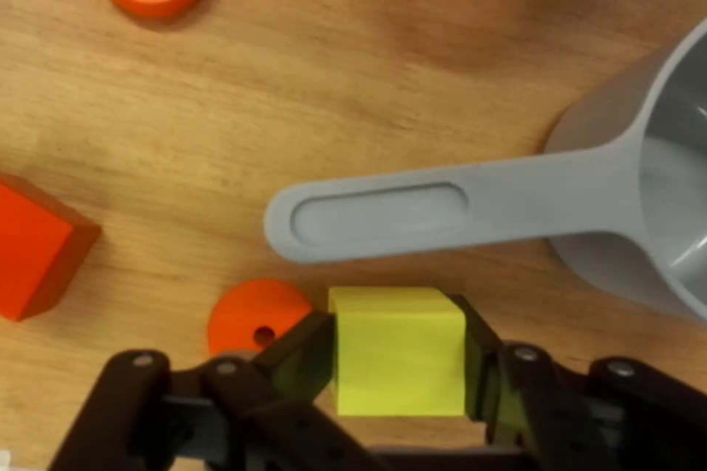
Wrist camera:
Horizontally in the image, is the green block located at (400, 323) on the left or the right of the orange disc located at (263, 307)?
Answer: right
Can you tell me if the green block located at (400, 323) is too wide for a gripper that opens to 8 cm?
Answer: No.
